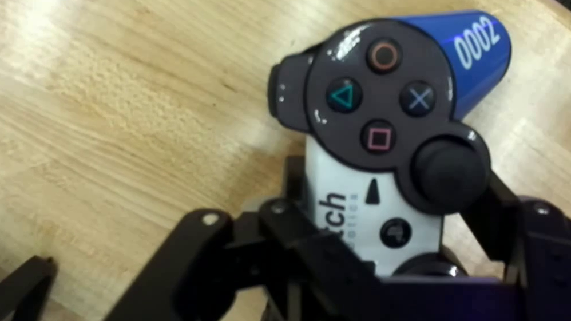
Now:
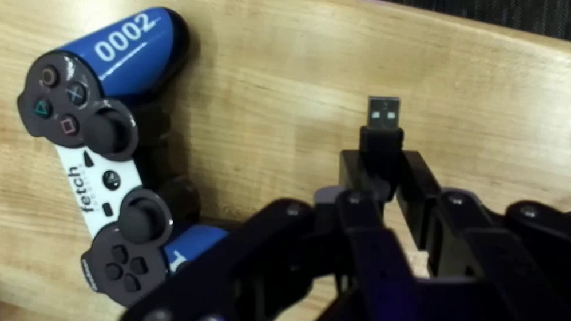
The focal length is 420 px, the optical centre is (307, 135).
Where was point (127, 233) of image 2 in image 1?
hidden
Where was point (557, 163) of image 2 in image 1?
out of view
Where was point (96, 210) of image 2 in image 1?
hidden
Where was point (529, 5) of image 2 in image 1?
hidden
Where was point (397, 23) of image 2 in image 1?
out of view
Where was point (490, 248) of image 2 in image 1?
on the gripper
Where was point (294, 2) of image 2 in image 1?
out of view
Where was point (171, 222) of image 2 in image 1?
hidden
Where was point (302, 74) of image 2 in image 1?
out of view
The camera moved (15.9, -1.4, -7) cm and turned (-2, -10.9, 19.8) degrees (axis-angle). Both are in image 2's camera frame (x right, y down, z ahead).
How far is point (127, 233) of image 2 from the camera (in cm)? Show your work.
In image 1: hidden, so can't triangulate
Estimated depth ~ 19.9 cm
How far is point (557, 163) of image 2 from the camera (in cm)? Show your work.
In image 1: out of view, so can't triangulate
Estimated depth ~ 22.6 cm
